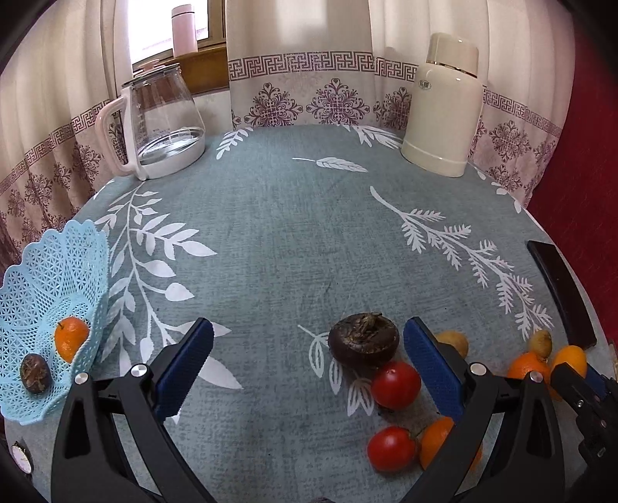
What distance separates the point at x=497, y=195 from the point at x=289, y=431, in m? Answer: The straight-line distance between the point at x=497, y=195 and the point at x=289, y=431 is 0.421m.
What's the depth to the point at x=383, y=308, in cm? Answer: The camera is separated from the point at x=383, y=308 by 16.6cm.
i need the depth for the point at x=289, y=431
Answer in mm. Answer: The camera is separated from the point at x=289, y=431 by 108mm.
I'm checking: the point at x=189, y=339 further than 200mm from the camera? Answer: No
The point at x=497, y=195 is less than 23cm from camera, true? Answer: No
